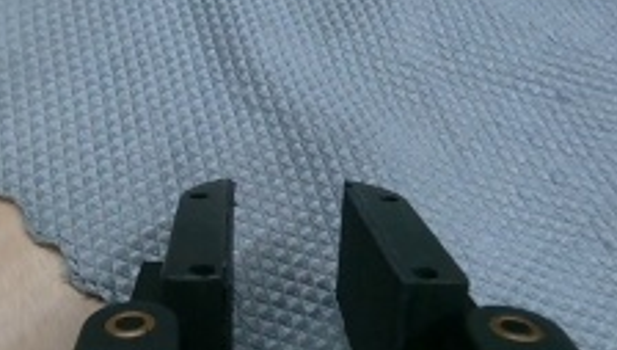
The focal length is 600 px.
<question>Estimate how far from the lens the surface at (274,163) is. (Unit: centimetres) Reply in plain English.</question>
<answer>From the viewpoint of this photo, the surface at (274,163) is 11.3cm away.</answer>
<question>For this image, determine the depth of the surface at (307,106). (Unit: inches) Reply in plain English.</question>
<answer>The surface at (307,106) has a depth from the camera of 4.8in.</answer>
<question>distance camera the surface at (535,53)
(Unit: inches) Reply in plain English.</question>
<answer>The estimated depth of the surface at (535,53) from the camera is 6.2in.</answer>
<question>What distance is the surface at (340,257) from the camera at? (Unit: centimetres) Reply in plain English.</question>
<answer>The camera is separated from the surface at (340,257) by 9.8cm.</answer>
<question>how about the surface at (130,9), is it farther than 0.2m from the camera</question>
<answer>No</answer>
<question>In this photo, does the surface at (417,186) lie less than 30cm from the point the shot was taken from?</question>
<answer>Yes</answer>
